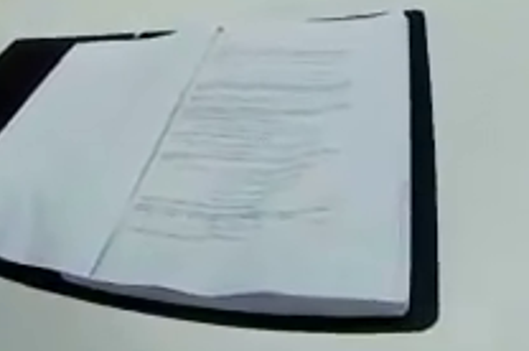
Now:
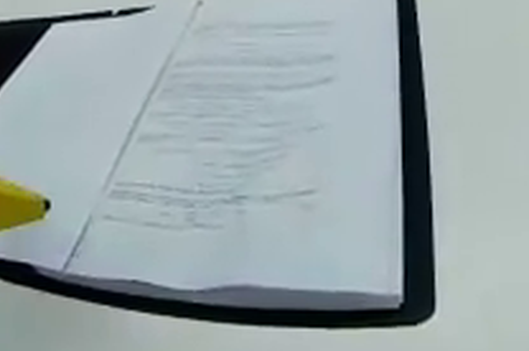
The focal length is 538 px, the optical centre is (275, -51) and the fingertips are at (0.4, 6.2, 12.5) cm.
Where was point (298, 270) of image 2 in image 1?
[312, 279]
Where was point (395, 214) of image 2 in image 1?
[403, 230]
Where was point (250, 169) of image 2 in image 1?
[268, 186]
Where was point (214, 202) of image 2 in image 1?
[233, 216]
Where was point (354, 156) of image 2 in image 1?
[366, 176]
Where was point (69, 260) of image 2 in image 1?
[95, 268]
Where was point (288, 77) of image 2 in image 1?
[305, 102]
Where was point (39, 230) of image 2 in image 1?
[65, 239]
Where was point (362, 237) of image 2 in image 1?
[371, 250]
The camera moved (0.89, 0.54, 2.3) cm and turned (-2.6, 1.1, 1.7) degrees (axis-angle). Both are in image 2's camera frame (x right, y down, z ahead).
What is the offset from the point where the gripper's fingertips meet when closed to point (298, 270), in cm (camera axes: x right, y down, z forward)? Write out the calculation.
Match in image 1: (312, 279)
Lens distortion: too large to triangulate
Estimated depth ≈ 23.0 cm
Right of the camera ≈ 1.1 cm
Down from the camera ≈ 15.7 cm
From the fingertips = (right, down, depth) - fingertips = (1.1, 15.7, 23.0) - (0.4, 6.2, 12.5) = (0.7, 9.5, 10.5) cm
Between the fingers? no
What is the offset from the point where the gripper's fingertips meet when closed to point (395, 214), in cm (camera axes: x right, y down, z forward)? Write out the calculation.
Match in image 1: (403, 230)
Lens distortion: too large to triangulate
Estimated depth ≈ 24.9 cm
Right of the camera ≈ 6.2 cm
Down from the camera ≈ 13.7 cm
From the fingertips = (right, down, depth) - fingertips = (6.2, 13.7, 24.9) - (0.4, 6.2, 12.5) = (5.8, 7.5, 12.4) cm
Between the fingers? no
